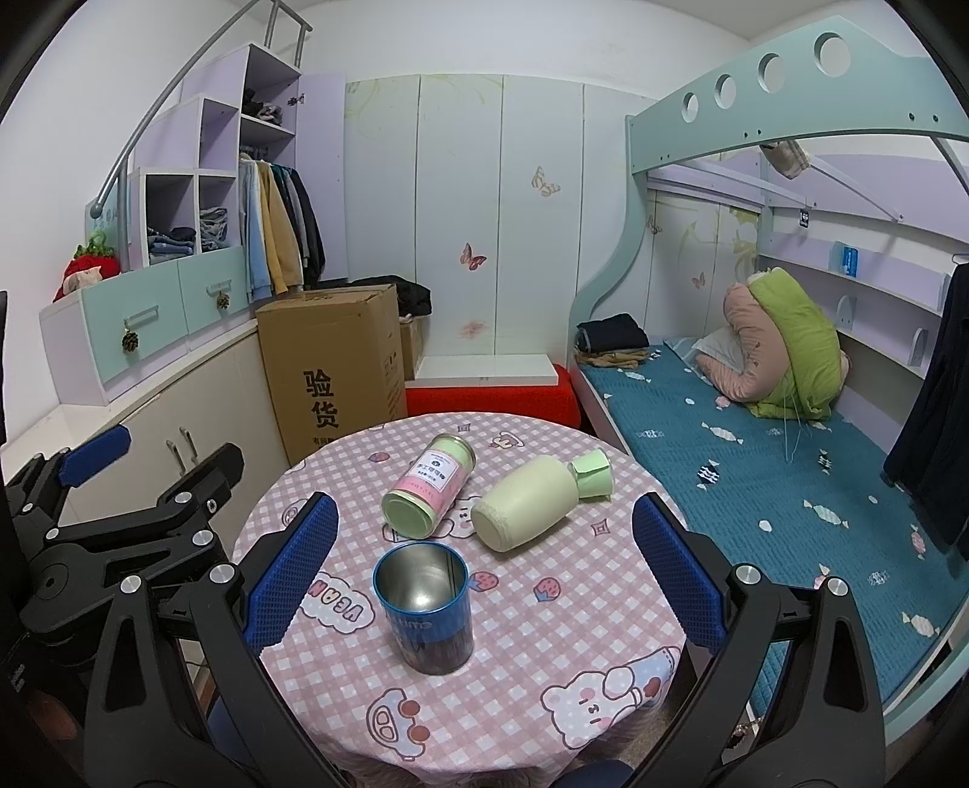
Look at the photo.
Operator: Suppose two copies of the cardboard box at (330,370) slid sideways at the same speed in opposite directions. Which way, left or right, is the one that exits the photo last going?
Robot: right
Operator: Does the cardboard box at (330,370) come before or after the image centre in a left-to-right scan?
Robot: before
